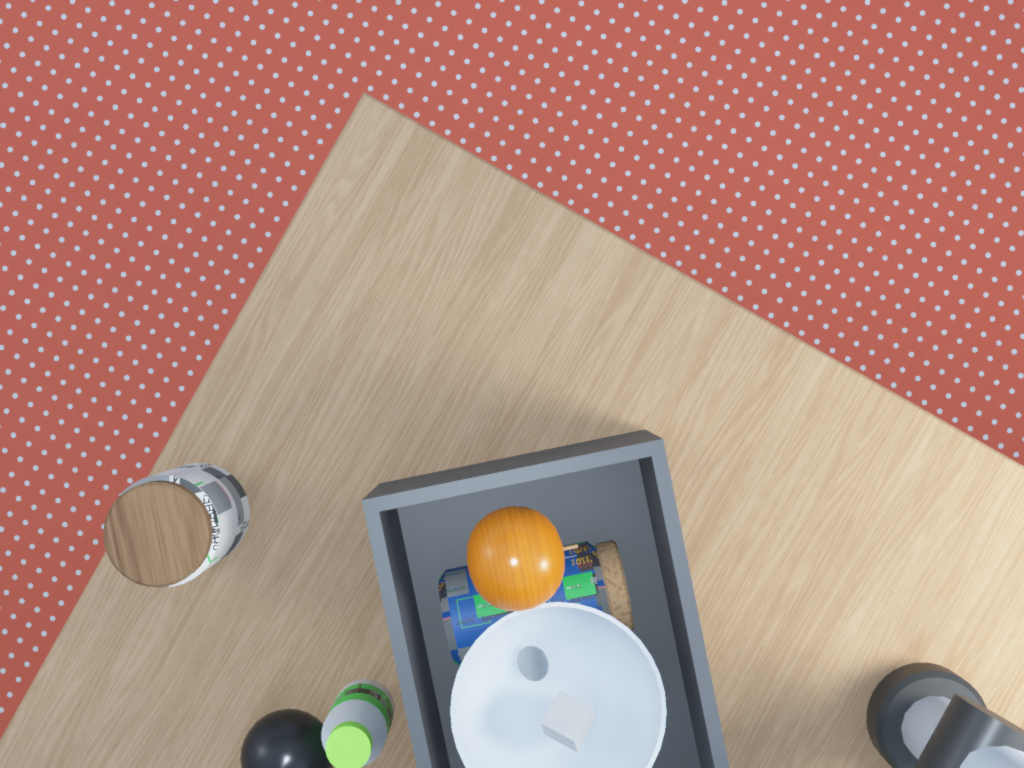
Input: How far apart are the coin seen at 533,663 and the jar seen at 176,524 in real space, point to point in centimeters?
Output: Approx. 25.7 centimetres.
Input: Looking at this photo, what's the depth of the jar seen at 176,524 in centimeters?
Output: Approx. 88.4 centimetres.
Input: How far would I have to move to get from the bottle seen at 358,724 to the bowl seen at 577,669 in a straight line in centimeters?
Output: Approx. 15.4 centimetres.
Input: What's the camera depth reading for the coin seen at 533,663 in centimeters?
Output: Approx. 94.1 centimetres.
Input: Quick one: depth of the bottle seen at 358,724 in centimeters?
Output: Approx. 92.3 centimetres.
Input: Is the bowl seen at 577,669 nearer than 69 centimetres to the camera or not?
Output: No.
